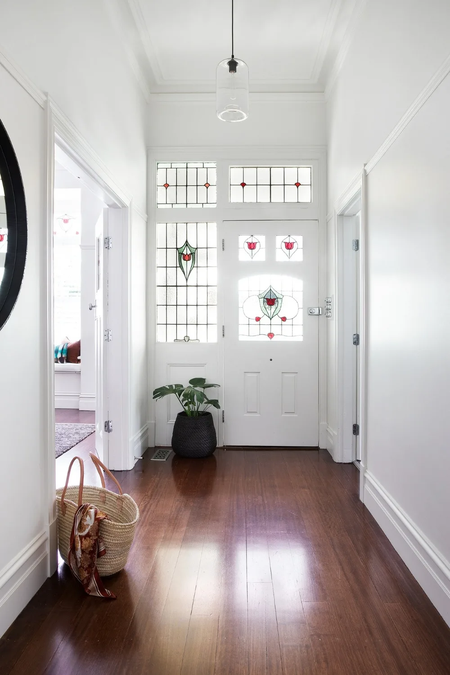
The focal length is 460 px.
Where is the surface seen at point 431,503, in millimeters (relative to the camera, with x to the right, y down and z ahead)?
(862, 693, 1923)

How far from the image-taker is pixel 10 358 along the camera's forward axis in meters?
1.76

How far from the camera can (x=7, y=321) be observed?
1736mm

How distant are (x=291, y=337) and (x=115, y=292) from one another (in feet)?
5.31

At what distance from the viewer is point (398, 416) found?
2.33m

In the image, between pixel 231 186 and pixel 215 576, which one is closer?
pixel 215 576

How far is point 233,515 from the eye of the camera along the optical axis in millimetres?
2740

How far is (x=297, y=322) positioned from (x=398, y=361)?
6.17 ft

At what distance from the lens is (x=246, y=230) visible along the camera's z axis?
4215 mm

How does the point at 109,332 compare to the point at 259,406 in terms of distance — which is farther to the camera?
the point at 259,406

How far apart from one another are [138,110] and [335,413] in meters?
3.02

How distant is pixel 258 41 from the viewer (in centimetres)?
348

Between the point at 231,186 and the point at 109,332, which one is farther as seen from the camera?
the point at 231,186

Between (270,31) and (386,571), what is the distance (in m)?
3.56

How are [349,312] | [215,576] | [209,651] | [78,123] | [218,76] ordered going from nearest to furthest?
1. [209,651]
2. [215,576]
3. [78,123]
4. [218,76]
5. [349,312]

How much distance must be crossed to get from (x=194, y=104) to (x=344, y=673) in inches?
167

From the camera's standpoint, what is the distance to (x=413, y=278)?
213cm

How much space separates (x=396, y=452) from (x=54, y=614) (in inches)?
67.7

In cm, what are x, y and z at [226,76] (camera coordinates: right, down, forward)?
(1, -169, 299)

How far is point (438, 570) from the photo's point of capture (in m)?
1.83

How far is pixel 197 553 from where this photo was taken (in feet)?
7.48

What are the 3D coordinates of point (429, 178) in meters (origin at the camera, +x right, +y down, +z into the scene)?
(0.86, -0.67, 1.94)

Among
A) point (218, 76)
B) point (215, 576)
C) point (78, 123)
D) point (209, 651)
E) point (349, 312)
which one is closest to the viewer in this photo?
point (209, 651)
